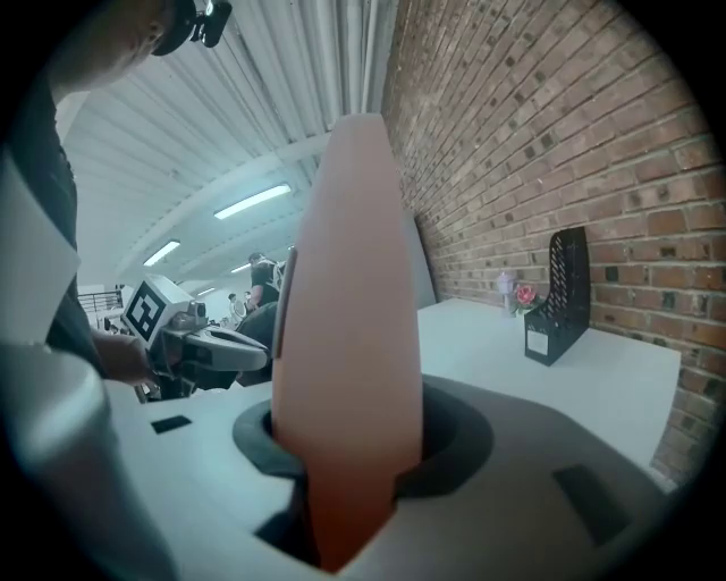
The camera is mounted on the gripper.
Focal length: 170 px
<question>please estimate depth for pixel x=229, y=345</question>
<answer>17.2 cm from the camera.</answer>
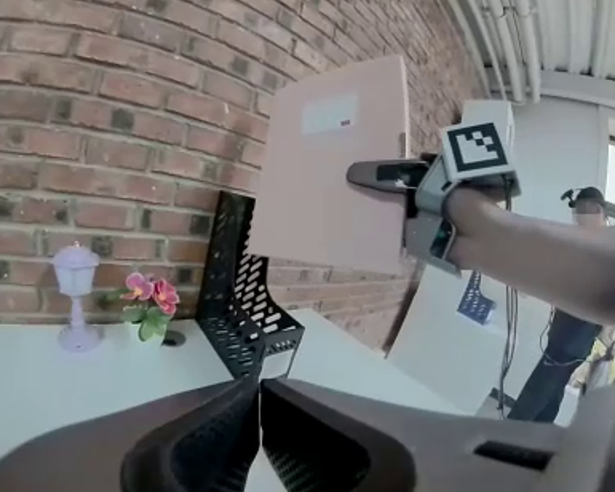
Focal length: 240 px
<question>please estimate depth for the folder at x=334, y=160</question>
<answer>34.6 cm from the camera.</answer>
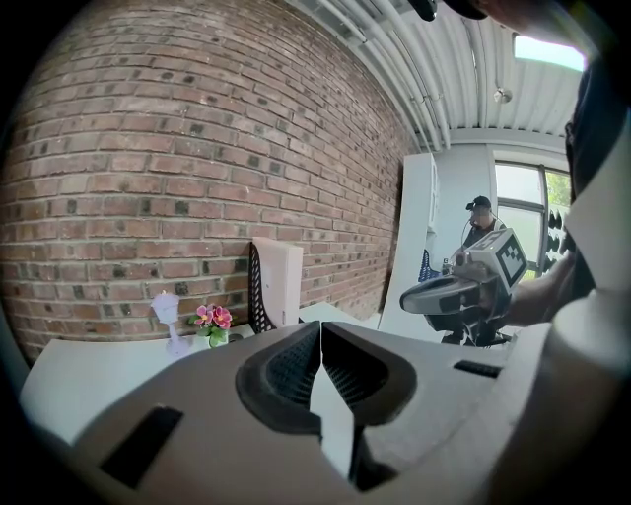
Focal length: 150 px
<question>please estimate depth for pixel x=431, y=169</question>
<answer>98.5 cm from the camera.</answer>
